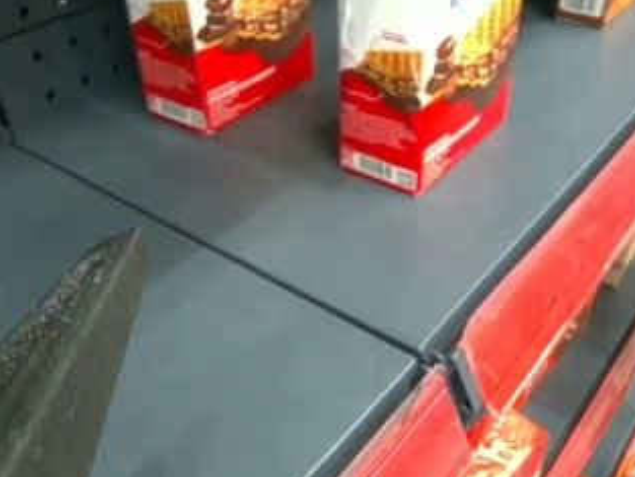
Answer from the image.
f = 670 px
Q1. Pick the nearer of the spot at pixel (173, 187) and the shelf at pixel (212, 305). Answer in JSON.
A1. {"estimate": "shelf at pixel (212, 305)"}

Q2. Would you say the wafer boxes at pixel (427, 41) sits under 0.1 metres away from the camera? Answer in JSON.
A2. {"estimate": false}

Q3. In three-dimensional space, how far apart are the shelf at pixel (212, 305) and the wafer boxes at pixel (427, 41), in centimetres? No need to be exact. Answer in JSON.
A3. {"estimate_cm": 14}

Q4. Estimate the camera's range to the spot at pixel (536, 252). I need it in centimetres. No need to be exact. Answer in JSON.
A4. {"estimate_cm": 30}

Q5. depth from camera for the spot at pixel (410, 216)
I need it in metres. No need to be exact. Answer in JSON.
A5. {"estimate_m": 0.32}

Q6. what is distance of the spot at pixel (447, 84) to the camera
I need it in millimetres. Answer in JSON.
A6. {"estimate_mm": 311}

